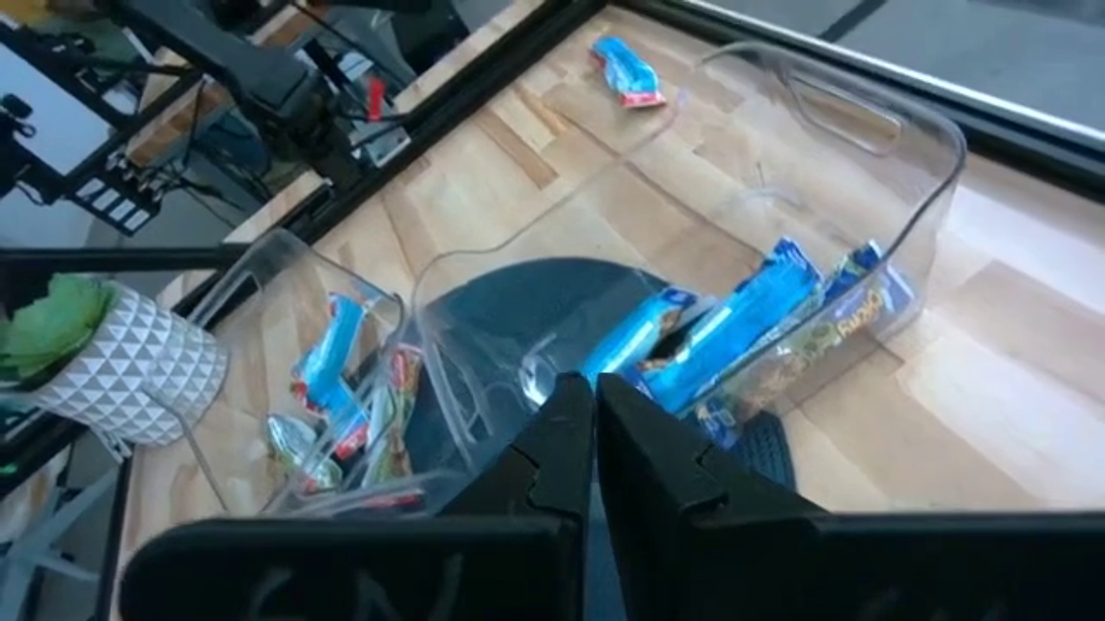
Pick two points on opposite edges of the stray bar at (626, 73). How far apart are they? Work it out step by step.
Physical span ≈ 4.1 cm
Edge pixels: (608, 86), (645, 61)
Span in the image = sqrt((645 - 608)^2 + (86 - 61)^2) = 45 px
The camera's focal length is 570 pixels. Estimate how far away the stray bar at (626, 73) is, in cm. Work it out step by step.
Distance from the camera = focal length * physical span / span in the image = 570 * 4.1 / 45 = 51.9 cm
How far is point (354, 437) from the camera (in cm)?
42.5
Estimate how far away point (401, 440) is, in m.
0.396
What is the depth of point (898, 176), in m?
0.347
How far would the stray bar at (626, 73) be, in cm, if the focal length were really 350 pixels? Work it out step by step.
Distance from the camera = focal length * physical span / span in the image = 350 * 4.1 / 45 = 31.9 cm
